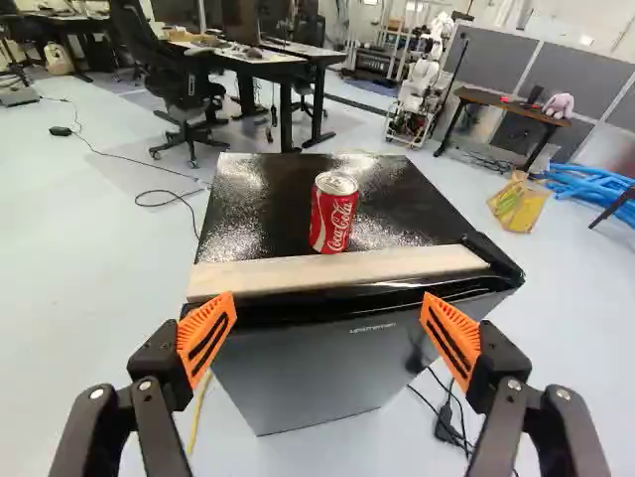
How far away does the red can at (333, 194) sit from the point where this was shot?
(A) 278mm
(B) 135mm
A
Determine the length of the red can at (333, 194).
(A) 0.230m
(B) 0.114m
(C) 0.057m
B
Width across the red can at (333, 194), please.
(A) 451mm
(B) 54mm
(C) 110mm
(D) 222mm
B
